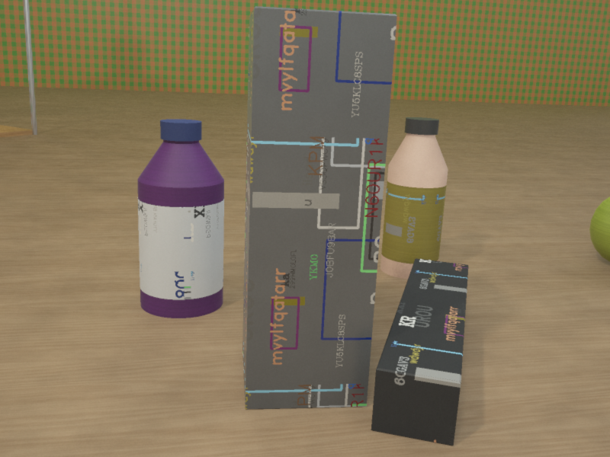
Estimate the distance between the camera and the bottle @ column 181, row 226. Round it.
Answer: ~45 cm.
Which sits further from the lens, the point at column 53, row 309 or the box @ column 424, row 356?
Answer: The point at column 53, row 309.
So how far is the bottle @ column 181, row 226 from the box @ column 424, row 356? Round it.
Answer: ~20 cm.
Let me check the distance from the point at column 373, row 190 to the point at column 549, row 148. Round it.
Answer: ~145 cm.
